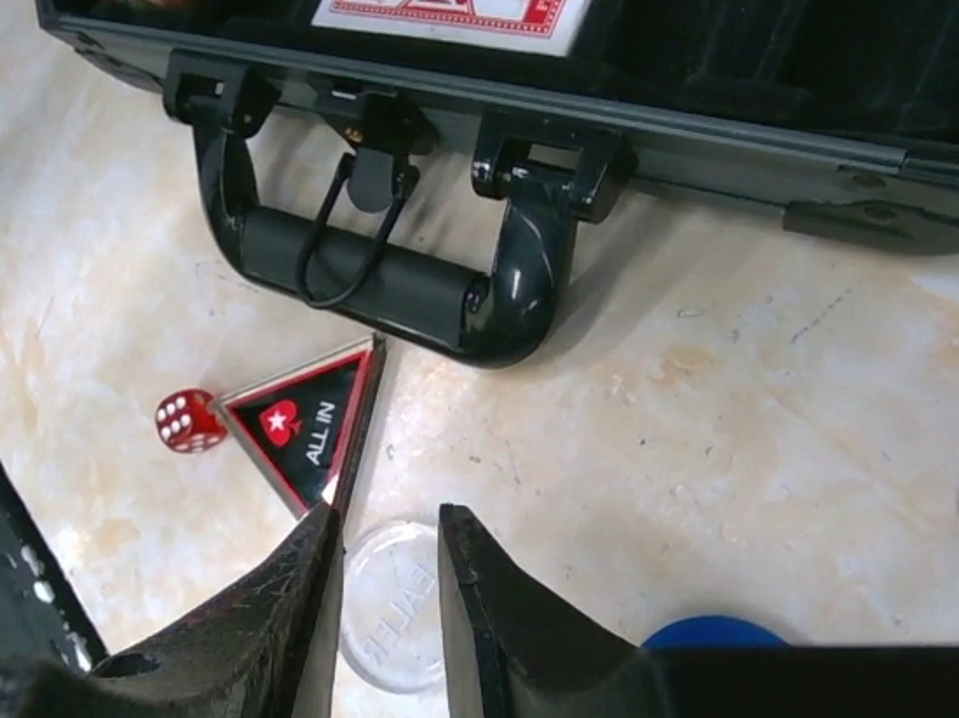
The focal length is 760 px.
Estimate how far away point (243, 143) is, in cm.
24.8
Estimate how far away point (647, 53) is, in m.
0.200
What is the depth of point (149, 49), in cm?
24.9
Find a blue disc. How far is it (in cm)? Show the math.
Position in the image: (693, 628)
Opposite edges: (654, 633), (769, 631)
Size in pixels = sqrt((769 - 654)**2 + (633 - 631)**2) = 115 px
Real size ~ 2.7 cm
Depth = focal length * real size / size in pixels = 760 * 2.7 / 115 = 17.8 cm
